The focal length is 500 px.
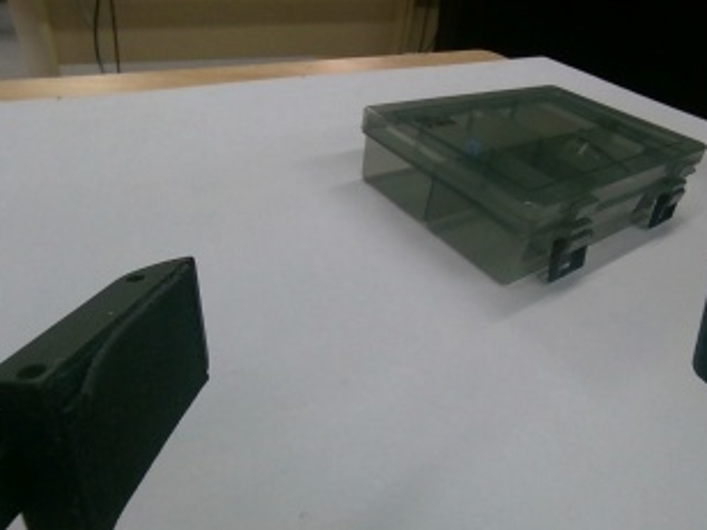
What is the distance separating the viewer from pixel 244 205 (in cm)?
28.4

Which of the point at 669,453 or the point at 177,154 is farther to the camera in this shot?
the point at 177,154

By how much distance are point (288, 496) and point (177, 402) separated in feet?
0.285

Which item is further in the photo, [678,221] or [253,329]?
[678,221]

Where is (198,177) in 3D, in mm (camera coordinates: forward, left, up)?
(302, 90, 51)

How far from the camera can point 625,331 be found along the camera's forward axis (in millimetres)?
234

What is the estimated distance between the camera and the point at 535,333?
22.6 cm

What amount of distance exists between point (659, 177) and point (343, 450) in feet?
0.846

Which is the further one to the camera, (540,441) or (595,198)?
(595,198)

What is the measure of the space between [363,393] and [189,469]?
6.4cm

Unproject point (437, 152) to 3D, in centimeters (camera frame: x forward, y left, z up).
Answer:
(26.2, -4.5, 6.0)

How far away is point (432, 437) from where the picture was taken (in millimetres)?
177

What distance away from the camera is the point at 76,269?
22.8 centimetres

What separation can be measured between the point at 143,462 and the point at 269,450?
0.322ft

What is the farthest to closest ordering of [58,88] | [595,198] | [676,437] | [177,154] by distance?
1. [58,88]
2. [177,154]
3. [595,198]
4. [676,437]

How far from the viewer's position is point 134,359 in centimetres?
7.2

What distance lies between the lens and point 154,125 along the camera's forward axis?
13.87 inches

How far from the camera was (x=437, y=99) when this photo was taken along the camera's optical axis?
1.086 feet

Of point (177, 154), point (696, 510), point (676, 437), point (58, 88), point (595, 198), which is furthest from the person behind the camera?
point (58, 88)

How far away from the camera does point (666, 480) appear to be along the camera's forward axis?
6.72 inches

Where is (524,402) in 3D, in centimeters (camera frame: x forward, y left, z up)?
(19.3, -6.8, -5.5)

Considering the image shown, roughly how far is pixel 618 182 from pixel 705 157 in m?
0.271

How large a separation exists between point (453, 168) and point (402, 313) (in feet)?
0.267
